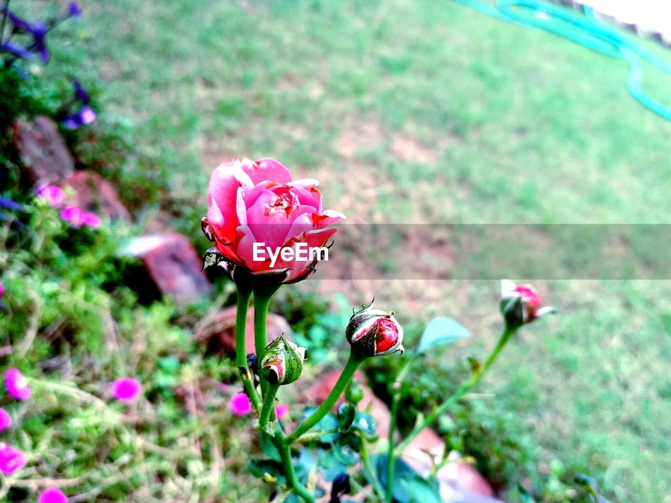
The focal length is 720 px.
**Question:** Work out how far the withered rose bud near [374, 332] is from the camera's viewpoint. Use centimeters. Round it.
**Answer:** Around 26 cm.

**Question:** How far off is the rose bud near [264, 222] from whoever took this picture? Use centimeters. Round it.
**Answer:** Maybe 25 cm.

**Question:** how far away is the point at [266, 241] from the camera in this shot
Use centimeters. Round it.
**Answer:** Depth: 25 cm.

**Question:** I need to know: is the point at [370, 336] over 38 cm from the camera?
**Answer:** no

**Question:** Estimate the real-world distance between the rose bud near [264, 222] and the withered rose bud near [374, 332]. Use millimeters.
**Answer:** It's about 58 mm.

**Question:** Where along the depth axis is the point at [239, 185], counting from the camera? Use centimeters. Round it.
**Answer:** 26 cm from the camera.

